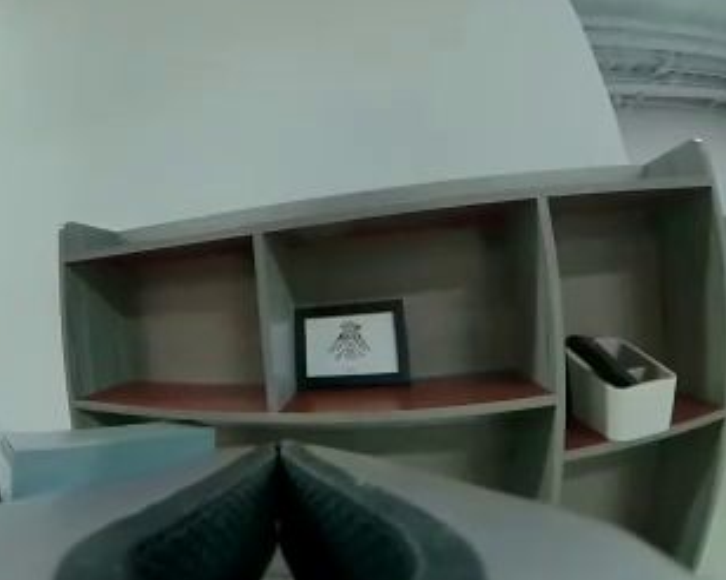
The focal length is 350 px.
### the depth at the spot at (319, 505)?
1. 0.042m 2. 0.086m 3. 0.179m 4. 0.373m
2

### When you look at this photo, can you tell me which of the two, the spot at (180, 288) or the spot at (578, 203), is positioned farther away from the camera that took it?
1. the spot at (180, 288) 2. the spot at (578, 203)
1

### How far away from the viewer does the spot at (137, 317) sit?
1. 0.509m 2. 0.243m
1

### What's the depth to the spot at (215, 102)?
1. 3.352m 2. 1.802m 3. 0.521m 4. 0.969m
3

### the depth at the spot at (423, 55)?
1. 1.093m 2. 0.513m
2

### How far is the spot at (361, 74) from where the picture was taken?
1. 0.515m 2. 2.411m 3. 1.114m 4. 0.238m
1

